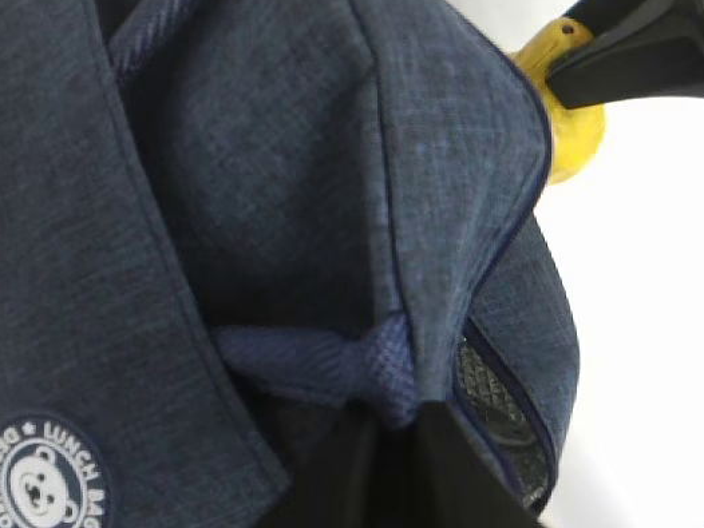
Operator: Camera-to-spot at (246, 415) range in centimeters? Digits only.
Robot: 12
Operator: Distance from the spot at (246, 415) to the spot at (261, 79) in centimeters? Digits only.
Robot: 6
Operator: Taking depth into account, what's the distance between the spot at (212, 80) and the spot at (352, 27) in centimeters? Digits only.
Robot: 3
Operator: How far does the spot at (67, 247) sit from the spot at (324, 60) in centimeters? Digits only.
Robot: 6
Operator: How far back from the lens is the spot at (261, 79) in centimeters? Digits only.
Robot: 13
